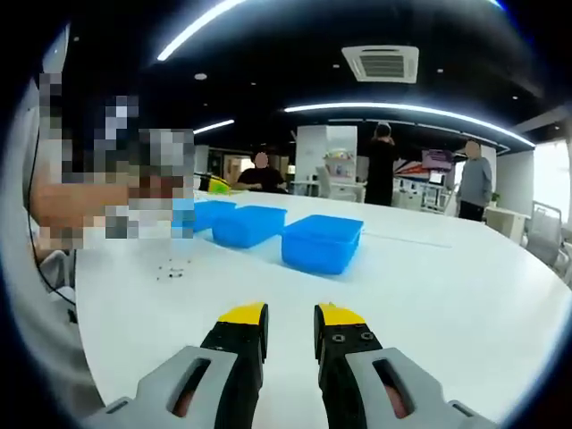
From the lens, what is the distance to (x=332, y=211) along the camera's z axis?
2.505 ft

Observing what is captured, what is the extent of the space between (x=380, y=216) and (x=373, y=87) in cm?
300.0

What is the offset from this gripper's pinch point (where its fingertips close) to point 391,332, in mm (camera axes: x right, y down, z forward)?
(94, 67, 22)

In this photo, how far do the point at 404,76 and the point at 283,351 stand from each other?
3.045m

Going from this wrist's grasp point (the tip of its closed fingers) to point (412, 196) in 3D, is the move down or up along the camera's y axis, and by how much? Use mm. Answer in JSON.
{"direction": "up", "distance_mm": 370}

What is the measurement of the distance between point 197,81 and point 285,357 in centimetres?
381.8

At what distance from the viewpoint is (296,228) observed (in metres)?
0.351

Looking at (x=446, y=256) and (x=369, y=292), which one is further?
(x=446, y=256)

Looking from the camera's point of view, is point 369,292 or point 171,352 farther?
point 369,292

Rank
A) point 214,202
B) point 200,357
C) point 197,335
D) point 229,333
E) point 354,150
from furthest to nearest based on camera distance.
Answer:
point 354,150
point 214,202
point 197,335
point 229,333
point 200,357

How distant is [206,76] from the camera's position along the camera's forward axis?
90.85 inches

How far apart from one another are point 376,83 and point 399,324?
340.0 cm

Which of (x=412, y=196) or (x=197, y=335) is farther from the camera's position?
(x=412, y=196)

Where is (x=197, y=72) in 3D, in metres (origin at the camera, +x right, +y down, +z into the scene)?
(-1.550, -2.366, 2.142)

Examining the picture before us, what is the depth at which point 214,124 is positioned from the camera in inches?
165.34

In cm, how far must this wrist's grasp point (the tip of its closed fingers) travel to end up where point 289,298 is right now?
10.4

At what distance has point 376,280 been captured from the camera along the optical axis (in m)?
0.256

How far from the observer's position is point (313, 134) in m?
4.861

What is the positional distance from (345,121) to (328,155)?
56.67 inches

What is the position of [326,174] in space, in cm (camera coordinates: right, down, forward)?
(45.5, -52.8, 233.9)

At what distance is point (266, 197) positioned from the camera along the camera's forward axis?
3.648 ft

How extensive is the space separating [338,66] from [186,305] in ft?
10.081

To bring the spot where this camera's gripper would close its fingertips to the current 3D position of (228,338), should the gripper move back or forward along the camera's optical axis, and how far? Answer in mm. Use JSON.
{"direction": "back", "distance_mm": 62}

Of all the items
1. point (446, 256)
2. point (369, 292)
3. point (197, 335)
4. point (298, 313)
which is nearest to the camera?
point (197, 335)

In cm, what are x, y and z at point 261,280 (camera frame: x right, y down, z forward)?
(-4.3, 9.2, 25.9)

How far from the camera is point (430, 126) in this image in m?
3.497

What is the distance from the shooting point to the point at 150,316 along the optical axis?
5.72 inches
